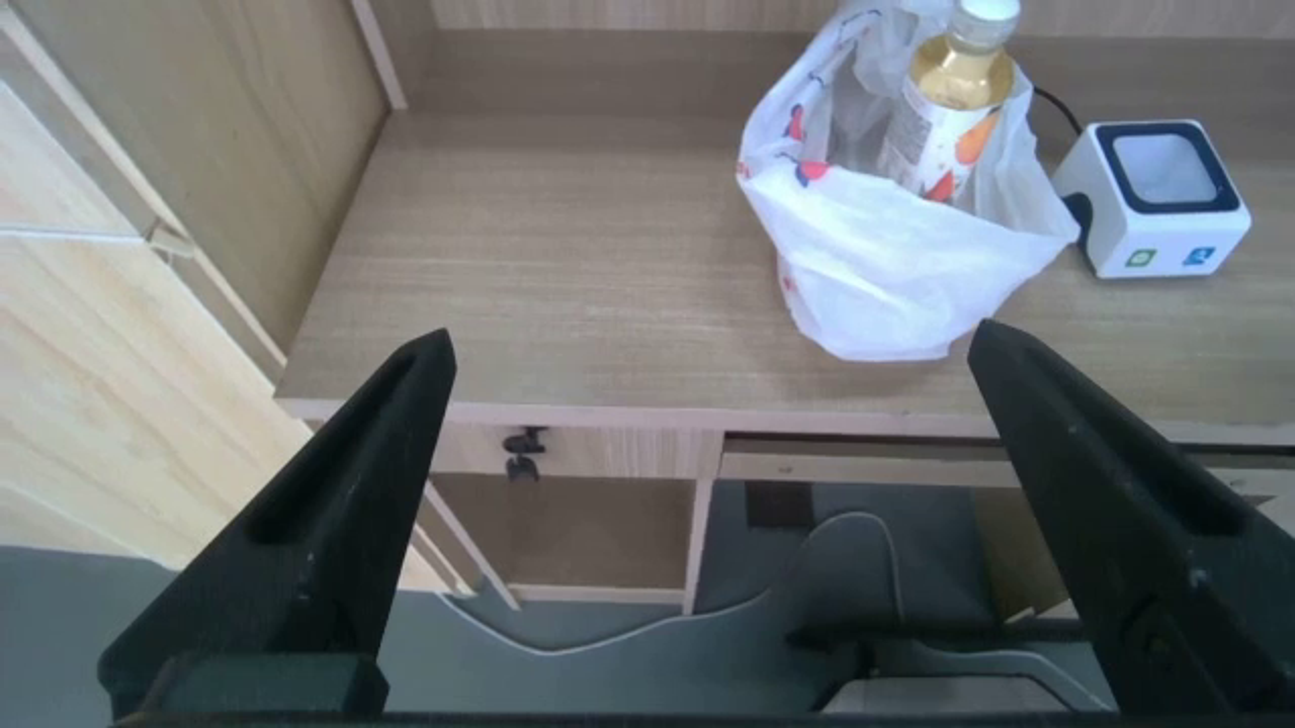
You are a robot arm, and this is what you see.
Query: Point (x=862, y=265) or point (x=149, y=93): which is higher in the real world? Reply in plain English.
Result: It's point (x=149, y=93).
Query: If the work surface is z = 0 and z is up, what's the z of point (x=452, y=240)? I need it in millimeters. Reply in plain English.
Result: Its height is 0 millimeters.
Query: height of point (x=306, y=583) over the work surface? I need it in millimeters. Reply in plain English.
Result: Its height is 318 millimeters.
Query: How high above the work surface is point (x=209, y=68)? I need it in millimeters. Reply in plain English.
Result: It's 148 millimeters up.
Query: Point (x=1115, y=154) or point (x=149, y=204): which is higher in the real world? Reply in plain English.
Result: It's point (x=149, y=204).
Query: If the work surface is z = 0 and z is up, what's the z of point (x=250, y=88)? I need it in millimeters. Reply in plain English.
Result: Its height is 118 millimeters.
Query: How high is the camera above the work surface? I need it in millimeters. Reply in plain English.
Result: It's 396 millimeters up.
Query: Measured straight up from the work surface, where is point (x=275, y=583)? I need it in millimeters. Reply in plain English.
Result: Its height is 320 millimeters.
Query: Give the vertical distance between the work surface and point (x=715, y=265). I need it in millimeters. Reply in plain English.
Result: Its height is 0 millimeters.
